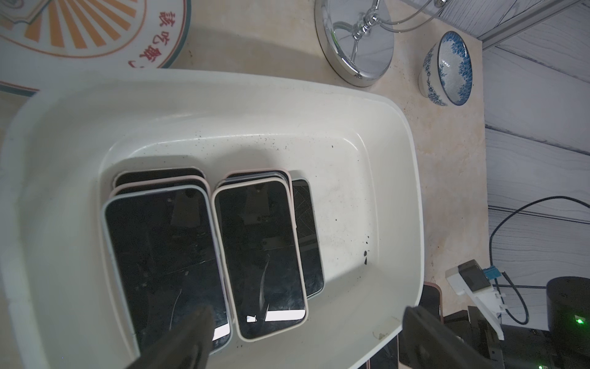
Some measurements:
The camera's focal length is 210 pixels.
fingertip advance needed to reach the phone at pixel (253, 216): 108 mm
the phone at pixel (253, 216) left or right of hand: left
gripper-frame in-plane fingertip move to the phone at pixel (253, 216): left: 47 mm and down: 20 mm
